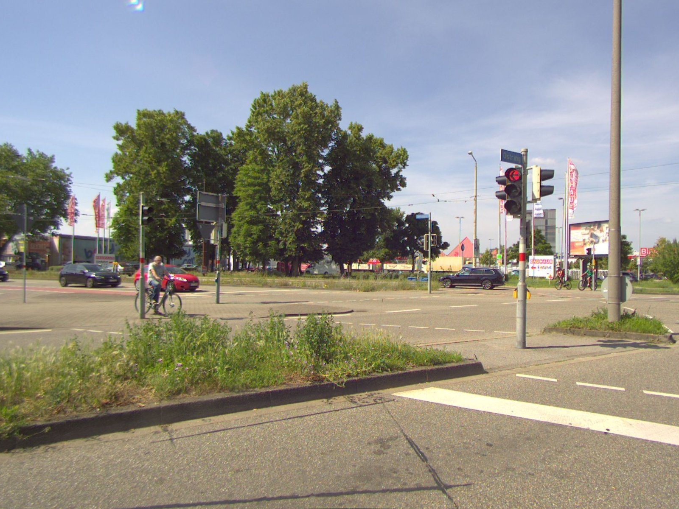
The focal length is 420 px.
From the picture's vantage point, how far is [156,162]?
2345 inches

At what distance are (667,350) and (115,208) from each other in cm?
7796

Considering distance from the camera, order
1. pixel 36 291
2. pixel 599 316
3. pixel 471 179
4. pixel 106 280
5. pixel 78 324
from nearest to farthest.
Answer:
pixel 599 316 < pixel 78 324 < pixel 36 291 < pixel 106 280 < pixel 471 179

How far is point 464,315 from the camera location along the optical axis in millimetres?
11881

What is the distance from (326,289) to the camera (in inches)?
905

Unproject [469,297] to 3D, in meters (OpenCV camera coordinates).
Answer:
(5.80, 1.83, 18.47)

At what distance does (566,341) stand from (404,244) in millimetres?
49029

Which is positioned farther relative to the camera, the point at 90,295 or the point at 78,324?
the point at 90,295

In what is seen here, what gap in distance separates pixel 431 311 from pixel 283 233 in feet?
120

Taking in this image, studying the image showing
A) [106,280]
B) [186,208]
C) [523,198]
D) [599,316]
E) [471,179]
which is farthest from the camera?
[186,208]

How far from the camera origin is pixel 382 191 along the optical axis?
51637 millimetres

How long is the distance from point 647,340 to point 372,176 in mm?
42649

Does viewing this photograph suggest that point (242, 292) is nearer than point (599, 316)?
No

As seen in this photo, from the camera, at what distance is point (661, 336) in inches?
317

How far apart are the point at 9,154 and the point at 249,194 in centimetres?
5058

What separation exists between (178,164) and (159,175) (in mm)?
3012

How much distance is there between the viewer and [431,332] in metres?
8.84

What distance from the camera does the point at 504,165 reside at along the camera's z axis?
7.35m

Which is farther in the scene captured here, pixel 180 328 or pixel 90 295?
pixel 90 295

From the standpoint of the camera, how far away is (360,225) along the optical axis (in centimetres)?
6032

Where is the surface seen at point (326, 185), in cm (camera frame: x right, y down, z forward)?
(-165, -835, 5291)

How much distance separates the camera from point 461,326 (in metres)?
9.77

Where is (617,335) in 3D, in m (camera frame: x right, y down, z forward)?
(5.63, 1.58, 8.26)
